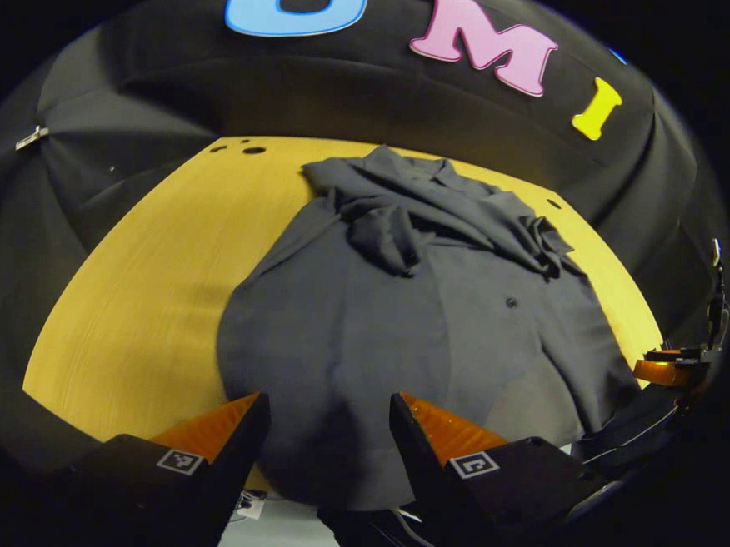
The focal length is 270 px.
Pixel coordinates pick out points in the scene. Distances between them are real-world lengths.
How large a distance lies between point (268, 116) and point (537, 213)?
0.720 m

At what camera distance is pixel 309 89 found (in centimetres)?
45.6

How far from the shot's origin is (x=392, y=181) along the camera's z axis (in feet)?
1.252

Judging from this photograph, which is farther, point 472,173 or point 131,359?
point 472,173

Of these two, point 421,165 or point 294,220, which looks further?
point 421,165

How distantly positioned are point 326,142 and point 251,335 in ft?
1.921

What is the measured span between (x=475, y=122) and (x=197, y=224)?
26.17 inches

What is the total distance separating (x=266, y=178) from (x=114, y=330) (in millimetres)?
358

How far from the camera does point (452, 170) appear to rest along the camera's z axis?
1.840 feet

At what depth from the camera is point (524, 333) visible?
24.2cm

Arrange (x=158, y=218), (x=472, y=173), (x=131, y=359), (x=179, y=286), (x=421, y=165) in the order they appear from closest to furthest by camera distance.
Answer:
(x=131, y=359)
(x=179, y=286)
(x=158, y=218)
(x=421, y=165)
(x=472, y=173)

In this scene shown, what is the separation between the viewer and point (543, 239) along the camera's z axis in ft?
1.148

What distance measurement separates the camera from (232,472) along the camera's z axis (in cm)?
6.3

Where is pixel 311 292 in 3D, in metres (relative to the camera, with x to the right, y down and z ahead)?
(-0.049, 0.020, 0.238)

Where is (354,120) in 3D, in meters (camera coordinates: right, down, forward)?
(-0.013, -0.428, 0.556)

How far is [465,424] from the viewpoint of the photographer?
3.95 inches

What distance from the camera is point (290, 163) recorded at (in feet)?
1.558

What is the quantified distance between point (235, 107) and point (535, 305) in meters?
0.742

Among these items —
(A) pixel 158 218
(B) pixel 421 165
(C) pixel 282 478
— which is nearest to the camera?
(C) pixel 282 478

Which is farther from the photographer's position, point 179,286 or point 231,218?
point 231,218

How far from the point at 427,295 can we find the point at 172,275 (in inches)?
10.32

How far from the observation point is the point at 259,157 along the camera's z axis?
0.481 metres

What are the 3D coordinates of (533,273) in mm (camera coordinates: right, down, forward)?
(230, -2, 310)
